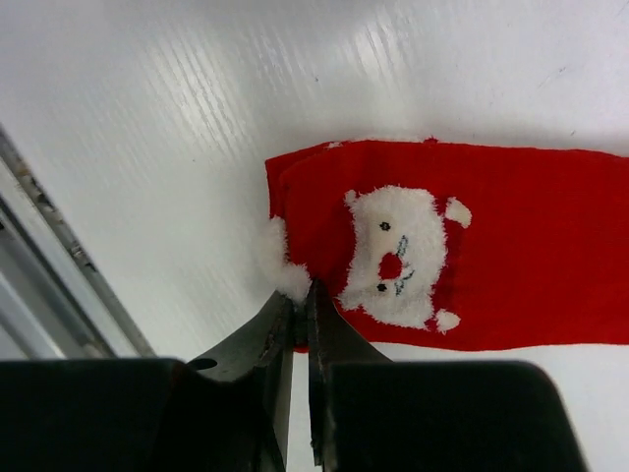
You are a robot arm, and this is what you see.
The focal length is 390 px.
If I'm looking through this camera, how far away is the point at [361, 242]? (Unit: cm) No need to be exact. ~14 centimeters.
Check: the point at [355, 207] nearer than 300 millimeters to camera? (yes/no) Yes.
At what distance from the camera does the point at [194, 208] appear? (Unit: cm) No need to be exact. ~15 centimeters.
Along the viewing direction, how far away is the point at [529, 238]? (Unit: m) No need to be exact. ~0.14 meters.
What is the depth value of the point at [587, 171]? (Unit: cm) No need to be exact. ~13 centimeters.
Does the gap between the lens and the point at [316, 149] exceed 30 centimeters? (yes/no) No.
